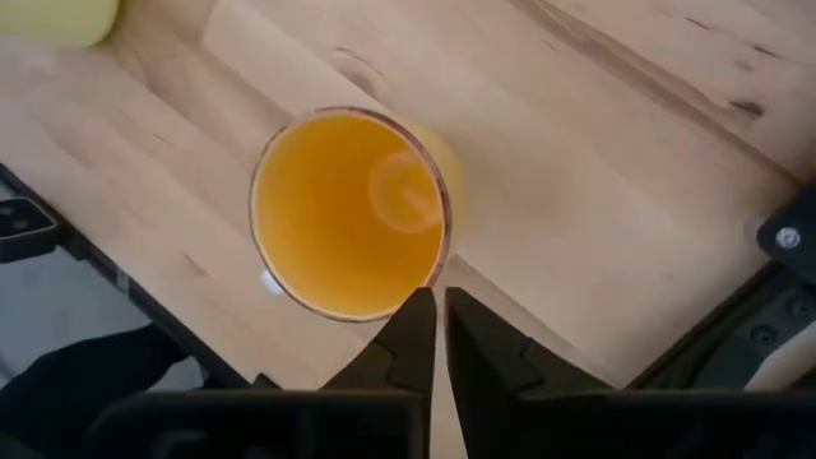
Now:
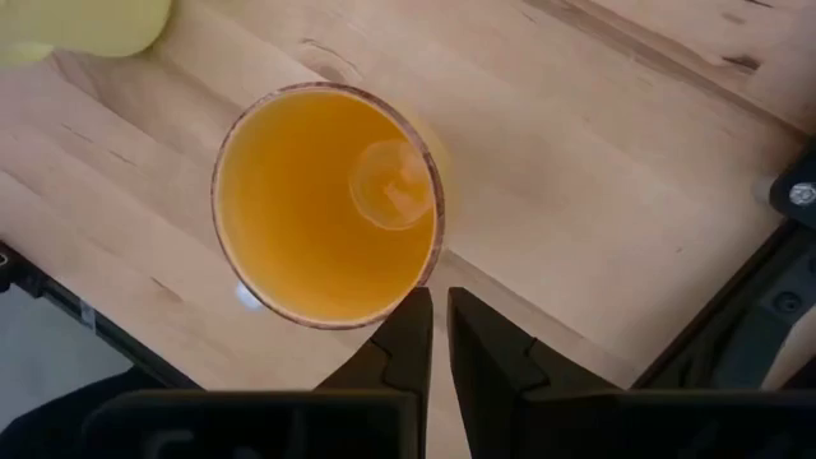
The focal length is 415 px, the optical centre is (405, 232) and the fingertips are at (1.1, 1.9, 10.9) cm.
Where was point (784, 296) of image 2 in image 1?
[760, 330]
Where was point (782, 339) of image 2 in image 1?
[754, 368]
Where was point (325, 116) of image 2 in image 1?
[353, 135]
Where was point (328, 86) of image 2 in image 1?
[358, 111]
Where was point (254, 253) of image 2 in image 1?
[282, 248]
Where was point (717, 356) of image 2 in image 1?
[693, 377]
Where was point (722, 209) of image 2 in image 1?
[714, 243]
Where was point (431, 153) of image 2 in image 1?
[443, 178]
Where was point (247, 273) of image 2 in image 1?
[274, 263]
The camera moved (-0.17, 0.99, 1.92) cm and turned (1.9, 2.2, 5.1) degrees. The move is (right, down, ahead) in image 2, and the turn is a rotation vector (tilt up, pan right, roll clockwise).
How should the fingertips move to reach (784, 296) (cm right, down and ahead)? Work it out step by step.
Match in image 1: (760, 330)
Lens distortion: small
Corrected for the turn = (760, 330) rotated by (-1.9, -2.2, -5.1) degrees = (743, 311)
Disparity in x = 743 − 784 = -41 px
Pixels from centre = 743 − 405 = 338 px
Depth = (focal length × move right − pixels from centre × move ahead) / disparity = (415 × (-0.17) − 338 × 1.92) / (-41) = (-70.55 − 648.96) / (-41) = -719.51 / (-41) = 17.5 cm
Right of the camera ≈ 16.2 cm
Down from the camera ≈ 2.7 cm
From the fingertips = (right, down, depth) − fingertips = (16.2, 2.7, 17.5) − (1.1, 1.9, 10.9) = (15.1, 0.8, 6.6) cm
Between the fingers? no
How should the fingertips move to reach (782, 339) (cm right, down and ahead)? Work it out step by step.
Match in image 1: (754, 368)
Lens distortion: small
Corrected for the turn = (754, 368) rotated by (-1.9, -2.2, -5.1) degrees = (742, 348)
Disparity in x = 742 − 782 = -40 px
Pixels from centre = 742 − 405 = 337 px
Depth = (focal length × move right − pixels from centre × move ahead) / disparity = (415 × (-0.17) − 337 × 1.92) / (-40) = (-70.55 − 647.04) / (-40) = -717.59 / (-40) = 17.9 cm
Right of the camera ≈ 16.5 cm
Down from the camera ≈ 4.7 cm
From the fingertips = (right, down, depth) − fingertips = (16.5, 4.7, 17.9) − (1.1, 1.9, 10.9) = (15.4, 2.8, 7.0) cm
Between the fingers? no
